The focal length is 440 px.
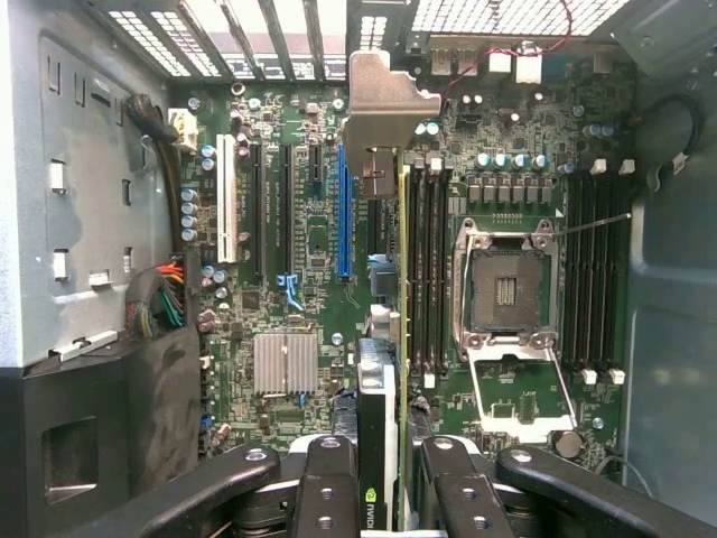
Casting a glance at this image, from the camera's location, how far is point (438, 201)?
310mm

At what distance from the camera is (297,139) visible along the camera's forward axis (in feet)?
1.013

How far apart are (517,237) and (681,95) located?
12.8 centimetres

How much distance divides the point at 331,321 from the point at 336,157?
0.116 m

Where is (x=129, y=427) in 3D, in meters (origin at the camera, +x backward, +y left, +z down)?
(-0.204, 0.106, 0.072)

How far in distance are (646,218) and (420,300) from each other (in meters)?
0.169

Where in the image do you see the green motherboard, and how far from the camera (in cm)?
(303, 259), 31.4 cm

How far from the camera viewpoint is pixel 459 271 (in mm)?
315

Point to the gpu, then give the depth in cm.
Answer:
(378, 391), 12.6 cm

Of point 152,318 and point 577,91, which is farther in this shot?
point 577,91

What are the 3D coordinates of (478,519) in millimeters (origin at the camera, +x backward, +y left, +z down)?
(-75, -21, 42)

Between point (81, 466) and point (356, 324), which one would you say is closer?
point (81, 466)

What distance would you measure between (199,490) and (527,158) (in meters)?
0.301

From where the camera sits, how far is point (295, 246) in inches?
12.32

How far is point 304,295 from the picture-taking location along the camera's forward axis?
1.033 ft

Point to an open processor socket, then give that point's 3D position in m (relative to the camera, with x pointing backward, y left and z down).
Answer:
(506, 285), at (-0.317, -0.108, 0.008)

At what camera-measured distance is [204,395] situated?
315 millimetres

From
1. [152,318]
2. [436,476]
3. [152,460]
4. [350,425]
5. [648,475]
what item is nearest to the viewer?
[436,476]

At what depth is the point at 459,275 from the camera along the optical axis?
1.034 feet

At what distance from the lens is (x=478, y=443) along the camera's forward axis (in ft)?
1.063
